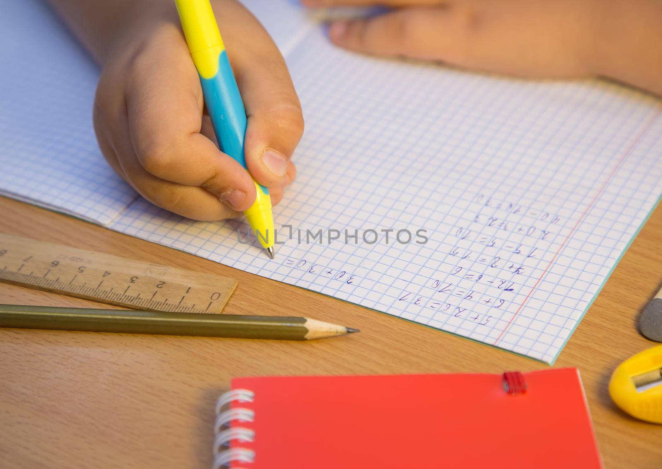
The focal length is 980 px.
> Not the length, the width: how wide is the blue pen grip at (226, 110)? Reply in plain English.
Roughly 1.3 centimetres.
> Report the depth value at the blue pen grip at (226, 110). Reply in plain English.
Around 34.7 centimetres.
